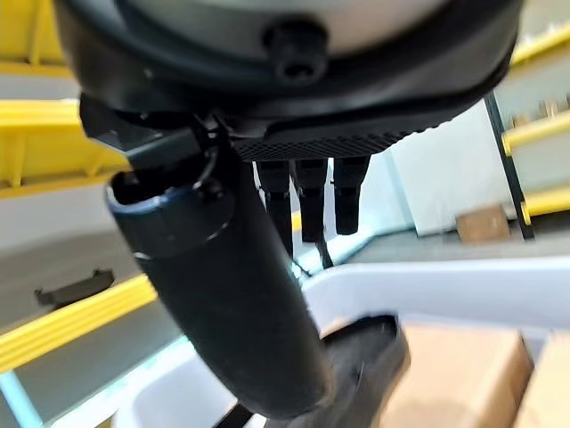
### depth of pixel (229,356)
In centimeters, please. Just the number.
7.5

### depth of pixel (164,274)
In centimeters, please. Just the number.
6.3

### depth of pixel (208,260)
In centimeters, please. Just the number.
6.2

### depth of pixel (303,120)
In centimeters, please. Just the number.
6.1

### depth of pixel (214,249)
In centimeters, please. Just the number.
6.1

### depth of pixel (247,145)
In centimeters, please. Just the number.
7.5

